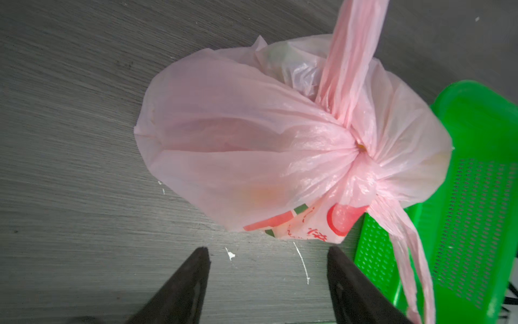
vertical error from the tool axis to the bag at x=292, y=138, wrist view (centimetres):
4.6 up
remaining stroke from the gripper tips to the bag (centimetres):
4.3
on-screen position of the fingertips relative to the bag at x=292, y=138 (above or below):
below
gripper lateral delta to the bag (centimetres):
1.8 right
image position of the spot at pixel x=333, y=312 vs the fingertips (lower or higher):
lower
